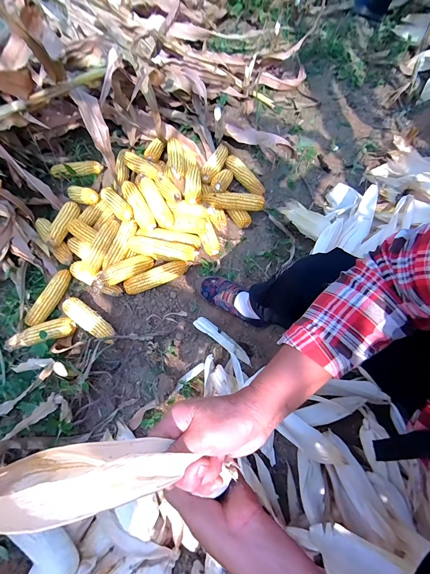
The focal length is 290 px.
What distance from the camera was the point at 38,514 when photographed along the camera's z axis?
0.184 metres

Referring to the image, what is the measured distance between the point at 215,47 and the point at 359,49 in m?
0.705

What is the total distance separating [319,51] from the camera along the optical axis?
4.474 ft

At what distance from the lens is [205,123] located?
1061mm

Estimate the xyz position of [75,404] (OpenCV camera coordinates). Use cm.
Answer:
(-34.2, 28.7, 69.7)

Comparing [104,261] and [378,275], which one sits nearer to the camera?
[378,275]

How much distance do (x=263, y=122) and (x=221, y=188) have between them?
53.0cm

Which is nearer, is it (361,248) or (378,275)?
(378,275)

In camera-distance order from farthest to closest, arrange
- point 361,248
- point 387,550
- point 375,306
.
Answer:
point 361,248 > point 387,550 > point 375,306

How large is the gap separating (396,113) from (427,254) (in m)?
1.233

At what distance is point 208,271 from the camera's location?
0.879 m

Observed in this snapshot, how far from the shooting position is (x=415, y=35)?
1272 millimetres

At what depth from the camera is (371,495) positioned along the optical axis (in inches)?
22.86

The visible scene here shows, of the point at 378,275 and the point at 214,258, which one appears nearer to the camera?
the point at 378,275

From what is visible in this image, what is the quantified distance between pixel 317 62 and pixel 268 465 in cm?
167.1

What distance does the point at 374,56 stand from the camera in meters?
1.309

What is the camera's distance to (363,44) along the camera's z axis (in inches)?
55.54

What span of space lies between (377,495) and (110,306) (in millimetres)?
780

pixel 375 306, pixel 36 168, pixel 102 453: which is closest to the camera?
pixel 102 453

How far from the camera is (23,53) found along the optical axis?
0.789m

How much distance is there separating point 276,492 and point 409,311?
540 mm

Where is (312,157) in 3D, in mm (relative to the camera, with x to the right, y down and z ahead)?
(363, -485, 1068)

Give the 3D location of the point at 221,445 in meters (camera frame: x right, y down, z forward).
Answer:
(0.006, 0.139, 0.250)
